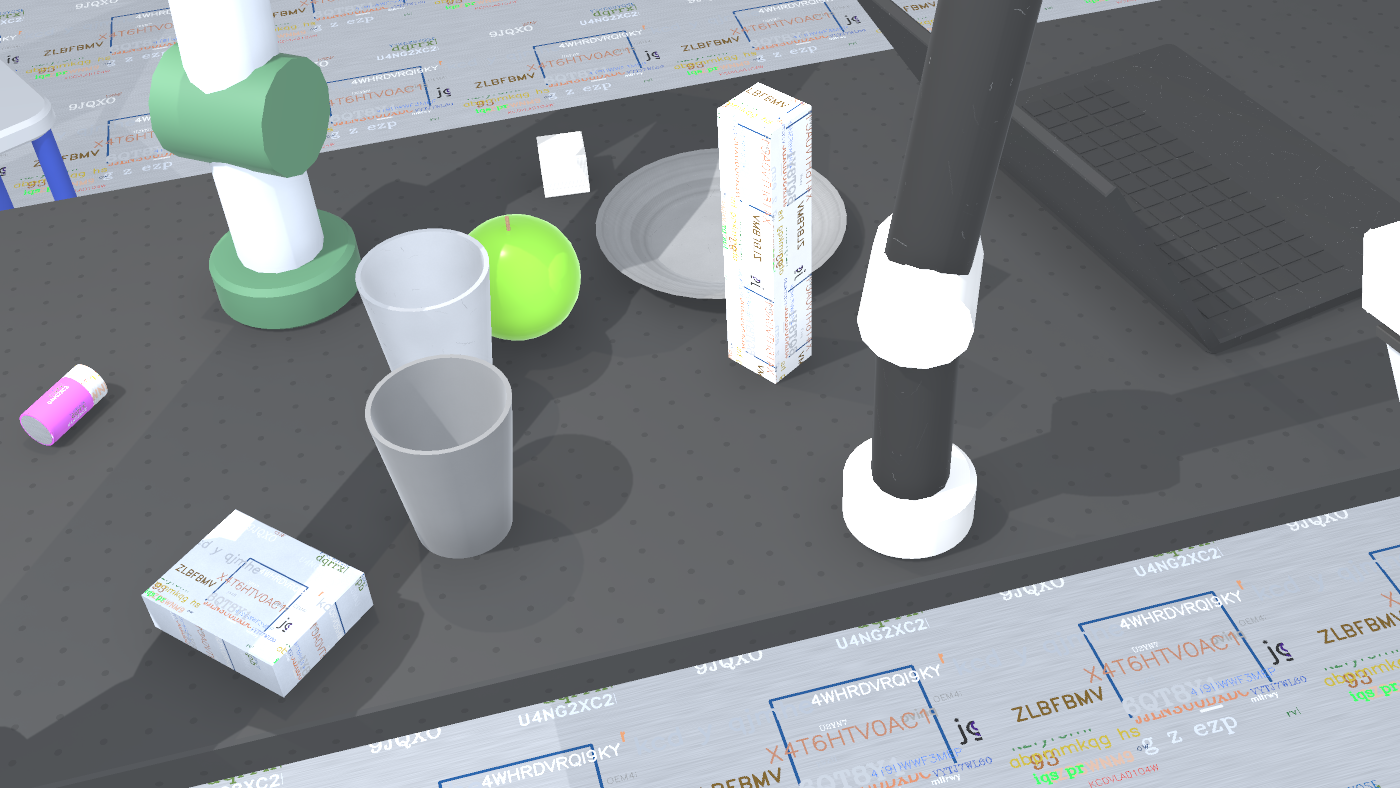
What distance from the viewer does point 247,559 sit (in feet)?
2.85

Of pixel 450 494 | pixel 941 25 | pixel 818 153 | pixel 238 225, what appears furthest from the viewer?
pixel 818 153

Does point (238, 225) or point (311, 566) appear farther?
point (238, 225)

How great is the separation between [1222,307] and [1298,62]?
33.8 cm

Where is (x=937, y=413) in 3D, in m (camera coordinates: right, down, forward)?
(0.125, 0.010, 0.828)

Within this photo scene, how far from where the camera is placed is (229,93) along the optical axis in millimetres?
954

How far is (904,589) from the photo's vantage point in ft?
2.87

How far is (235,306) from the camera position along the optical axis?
1050 mm

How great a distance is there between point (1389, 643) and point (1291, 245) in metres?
0.97

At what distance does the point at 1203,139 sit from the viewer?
115.0 cm

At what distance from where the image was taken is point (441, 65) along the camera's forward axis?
289.8 centimetres

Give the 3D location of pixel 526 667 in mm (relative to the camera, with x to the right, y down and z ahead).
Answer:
(-93, 146, 842)

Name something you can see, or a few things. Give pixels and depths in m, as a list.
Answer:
- box [766,228]: 0.916 m
- cup [458,479]: 0.846 m

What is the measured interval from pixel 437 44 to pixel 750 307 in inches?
84.23

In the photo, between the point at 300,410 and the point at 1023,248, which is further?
the point at 1023,248

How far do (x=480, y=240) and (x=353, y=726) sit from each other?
12.71 inches

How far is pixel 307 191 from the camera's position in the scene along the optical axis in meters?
1.03

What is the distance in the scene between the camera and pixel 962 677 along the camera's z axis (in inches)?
72.31
